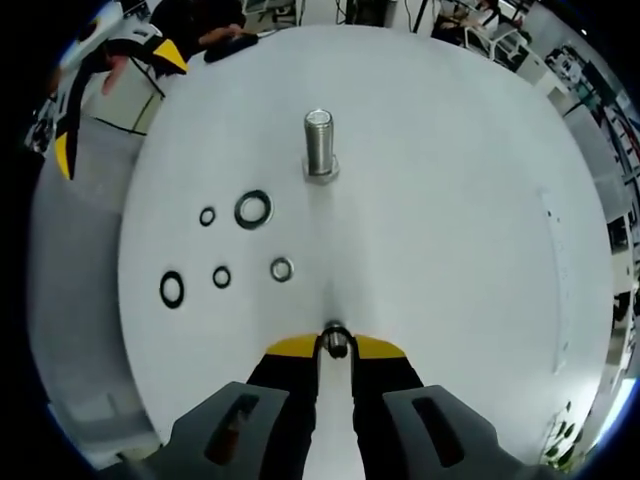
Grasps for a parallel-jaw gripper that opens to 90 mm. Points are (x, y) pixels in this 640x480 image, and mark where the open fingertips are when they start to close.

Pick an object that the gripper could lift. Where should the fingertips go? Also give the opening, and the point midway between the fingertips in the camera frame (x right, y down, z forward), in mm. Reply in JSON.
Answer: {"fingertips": [[292, 142], [347, 155]], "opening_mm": 43, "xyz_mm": [-6, -71, 147]}

